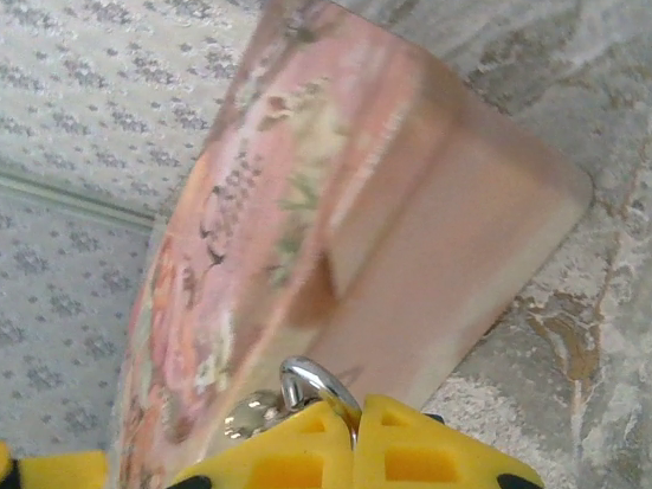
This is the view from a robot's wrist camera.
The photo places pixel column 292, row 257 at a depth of 138 millimeters.
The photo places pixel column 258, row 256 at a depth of 159 millimeters.
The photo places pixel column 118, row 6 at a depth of 449 millimeters.
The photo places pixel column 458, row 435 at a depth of 74 millimeters.
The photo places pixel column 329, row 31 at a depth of 162 millimeters.
